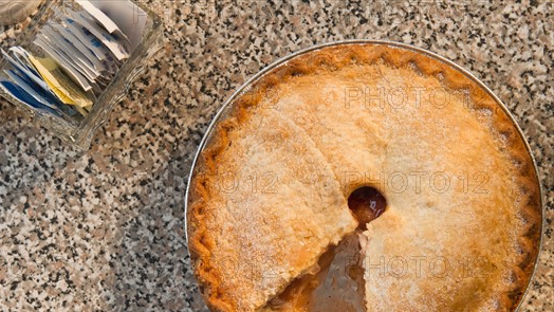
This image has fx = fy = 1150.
Q1. Give the 3D distance separating point x=464, y=20 and the yellow sugar packet near x=61, y=84. [inches] Reply in plain English.
A1. approx 11.7 inches

Q2. Taking depth into account, what's the distance between point x=495, y=44 and point x=40, y=218? [inches] Reply in plain English.
A2. I get 14.3 inches.

Q3. Depth reading at the yellow sugar packet? [inches] Reply in plain English.
A3. Around 32.0 inches.

Q4. what depth is point x=143, y=252 at
[inches] Reply in plain English.
A4. Its depth is about 34.1 inches.

Q5. depth of point x=464, y=20
[inches] Reply in plain English.
A5. 33.3 inches.

Q6. What's the depth to point x=40, y=218? [inches] Reply in plain English.
A6. It's roughly 34.5 inches from the lens.

Q7. depth from camera for point x=495, y=44
[inches] Reply in plain English.
A7. Its depth is about 33.2 inches.

